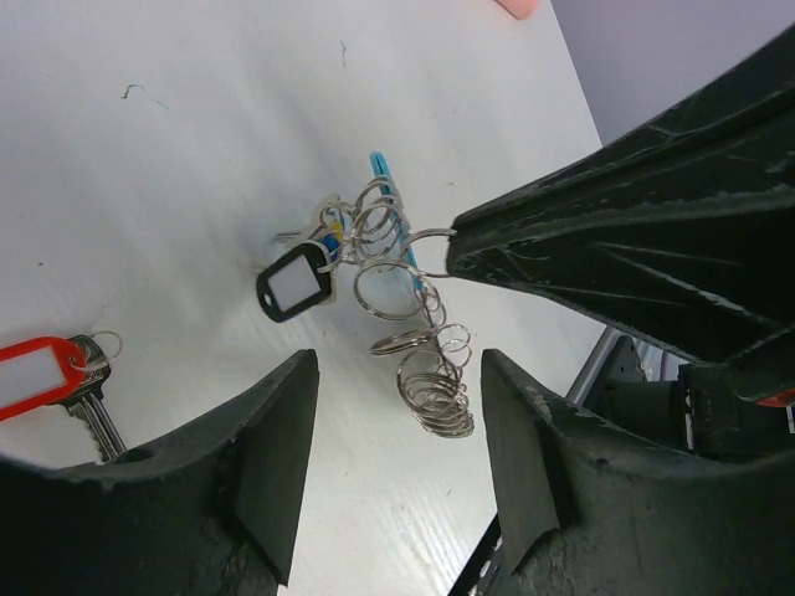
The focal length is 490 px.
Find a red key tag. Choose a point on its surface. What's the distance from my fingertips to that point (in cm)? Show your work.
Where the fingertips would meet: pixel (397, 359), depth ≈ 14.9 cm
Red key tag: pixel (40, 373), depth ≈ 16.2 cm
Ahead = object depth - fingertip depth = 16.2 - 14.9 = 1.3 cm
Right of the fingertips ≈ -12.1 cm
Down from the fingertips ≈ 0.7 cm
Distance = sqrt(ahead^2 + right^2 + down^2) = sqrt(1.3^2 + (-12.1)^2 + 0.7^2) = 12.2 cm
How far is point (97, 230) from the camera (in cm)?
18.3
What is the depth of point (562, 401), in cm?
9.9
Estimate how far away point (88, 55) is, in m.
0.19
